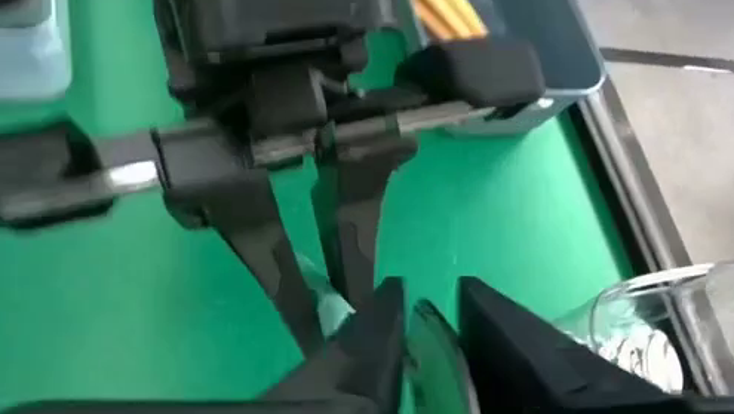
Tell me if point (335, 385) is nearer to the camera than 40 millimetres.
Answer: No.
depth of point (211, 325)
In mm, please.
Answer: 304
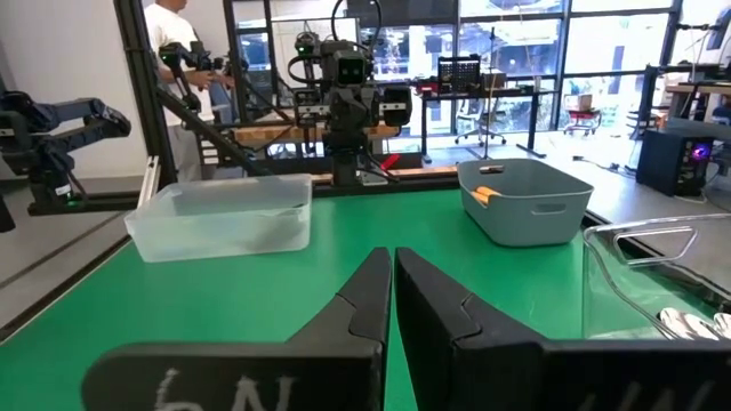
Tell me if point (565, 325) is nearer to the camera than 200 millimetres.
Answer: No.
depth of point (506, 272)
In mm, please.
Answer: 449
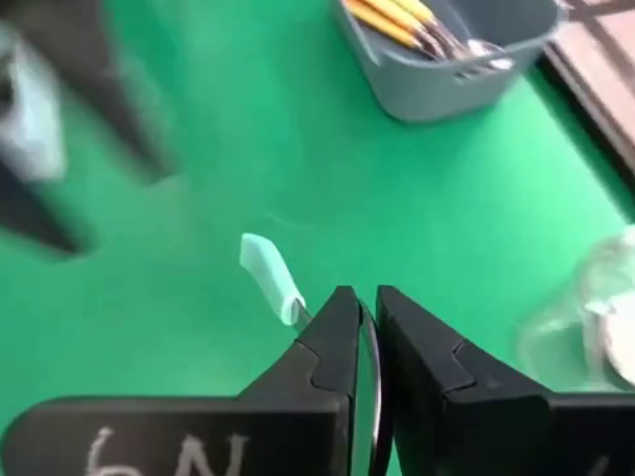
Tell me if point (457, 365) is nearer to the camera than 30 millimetres.
Answer: No.
depth of point (17, 369)
In mm, please.
Answer: 285
